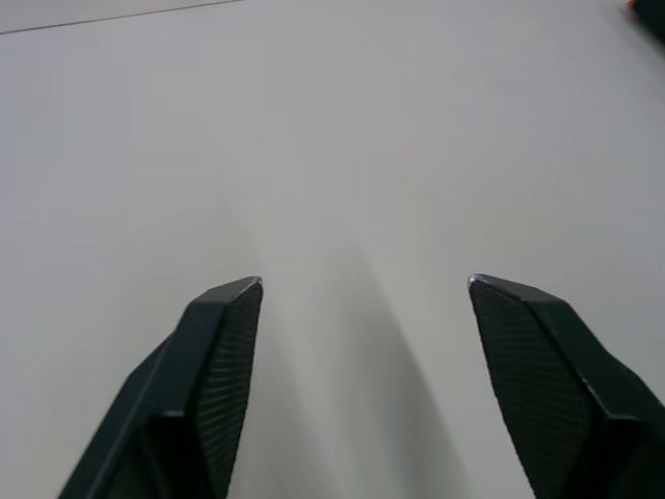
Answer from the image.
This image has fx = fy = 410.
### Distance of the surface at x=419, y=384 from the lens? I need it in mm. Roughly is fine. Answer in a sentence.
The surface at x=419, y=384 sits about 130 mm away.

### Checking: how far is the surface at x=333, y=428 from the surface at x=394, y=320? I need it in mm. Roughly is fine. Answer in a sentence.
My estimate is 42 mm.

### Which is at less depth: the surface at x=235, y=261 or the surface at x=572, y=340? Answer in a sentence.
That's the surface at x=572, y=340.

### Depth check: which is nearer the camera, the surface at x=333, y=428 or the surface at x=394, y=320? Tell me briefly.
Should be the surface at x=333, y=428.

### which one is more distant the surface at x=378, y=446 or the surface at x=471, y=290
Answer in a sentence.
The farther one is the surface at x=378, y=446.

